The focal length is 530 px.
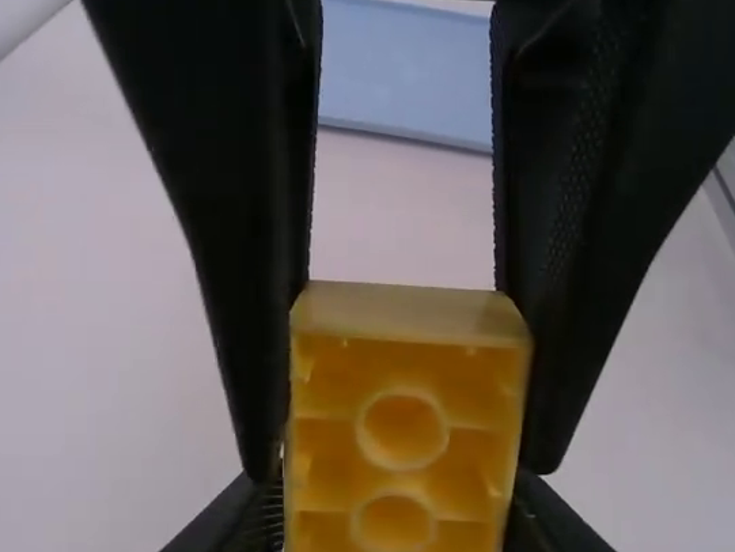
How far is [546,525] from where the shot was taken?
0.063 metres

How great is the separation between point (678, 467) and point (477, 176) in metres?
0.271

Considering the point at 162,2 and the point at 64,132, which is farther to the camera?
the point at 64,132

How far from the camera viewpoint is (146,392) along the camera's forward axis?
300 mm

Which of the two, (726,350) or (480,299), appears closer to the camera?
(480,299)

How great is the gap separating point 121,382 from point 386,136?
12.12 inches

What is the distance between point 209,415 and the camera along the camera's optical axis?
11.61 inches

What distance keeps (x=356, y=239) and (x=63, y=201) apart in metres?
0.216

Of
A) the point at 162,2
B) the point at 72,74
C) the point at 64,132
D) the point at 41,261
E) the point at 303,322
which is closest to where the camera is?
the point at 162,2

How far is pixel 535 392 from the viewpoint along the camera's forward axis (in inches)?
2.66

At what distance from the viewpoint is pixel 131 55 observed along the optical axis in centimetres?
4.6

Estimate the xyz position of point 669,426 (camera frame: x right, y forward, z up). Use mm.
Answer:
(187, 320, -93)

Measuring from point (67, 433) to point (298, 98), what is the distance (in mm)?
269

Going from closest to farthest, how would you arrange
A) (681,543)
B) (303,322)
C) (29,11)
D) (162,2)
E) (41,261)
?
(162,2) < (303,322) < (681,543) < (41,261) < (29,11)

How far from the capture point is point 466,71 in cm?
57.4

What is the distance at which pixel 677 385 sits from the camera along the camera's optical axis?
13.40 inches

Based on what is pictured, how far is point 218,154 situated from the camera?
0.050 metres

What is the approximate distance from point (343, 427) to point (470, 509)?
0.022m

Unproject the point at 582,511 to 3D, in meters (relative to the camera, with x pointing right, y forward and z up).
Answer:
(0.116, 0.280, -0.128)

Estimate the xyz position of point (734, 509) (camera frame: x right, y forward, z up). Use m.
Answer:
(0.207, 0.289, -0.132)

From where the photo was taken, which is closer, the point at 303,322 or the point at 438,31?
the point at 303,322

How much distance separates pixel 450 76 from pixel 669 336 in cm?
34.3

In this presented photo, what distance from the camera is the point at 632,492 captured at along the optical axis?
28.9 cm
